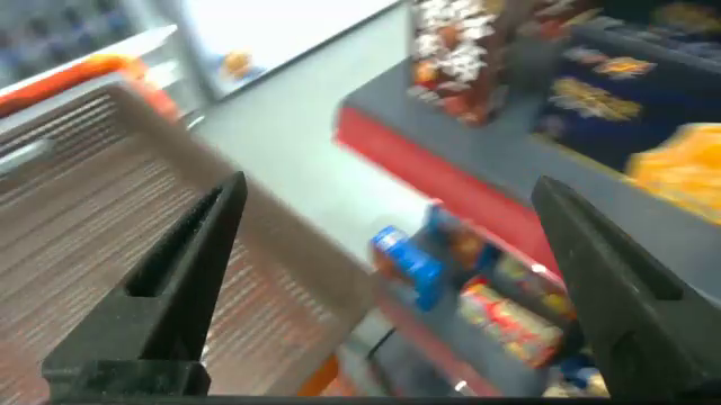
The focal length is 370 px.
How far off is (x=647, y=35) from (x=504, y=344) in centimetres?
56.4

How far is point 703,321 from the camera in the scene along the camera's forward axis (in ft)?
0.237

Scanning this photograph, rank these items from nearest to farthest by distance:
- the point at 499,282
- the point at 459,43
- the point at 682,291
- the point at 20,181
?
1. the point at 682,291
2. the point at 459,43
3. the point at 20,181
4. the point at 499,282

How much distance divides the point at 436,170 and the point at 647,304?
0.303 m

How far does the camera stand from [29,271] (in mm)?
454

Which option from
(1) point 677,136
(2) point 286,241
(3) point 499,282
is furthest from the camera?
(3) point 499,282

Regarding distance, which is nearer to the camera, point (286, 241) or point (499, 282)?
point (286, 241)

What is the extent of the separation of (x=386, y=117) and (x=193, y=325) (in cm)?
34.7

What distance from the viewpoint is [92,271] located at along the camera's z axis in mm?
451

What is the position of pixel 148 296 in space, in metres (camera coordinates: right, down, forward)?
(-0.048, 0.020, 0.082)

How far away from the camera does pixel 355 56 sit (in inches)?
89.17

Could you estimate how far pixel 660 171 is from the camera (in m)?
0.279

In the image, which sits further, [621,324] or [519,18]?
[519,18]

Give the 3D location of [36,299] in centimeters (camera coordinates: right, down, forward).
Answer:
(-38.3, 10.9, 43.0)

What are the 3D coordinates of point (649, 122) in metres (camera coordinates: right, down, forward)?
(0.210, -0.063, 0.266)

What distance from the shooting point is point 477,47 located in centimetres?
32.1

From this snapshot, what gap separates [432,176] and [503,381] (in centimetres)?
45.9

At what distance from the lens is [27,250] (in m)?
0.473

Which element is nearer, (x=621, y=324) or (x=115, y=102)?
(x=621, y=324)

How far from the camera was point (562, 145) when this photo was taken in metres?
0.334

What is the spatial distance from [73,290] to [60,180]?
0.200 meters

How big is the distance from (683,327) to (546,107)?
11.57 inches

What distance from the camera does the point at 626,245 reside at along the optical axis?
0.297ft
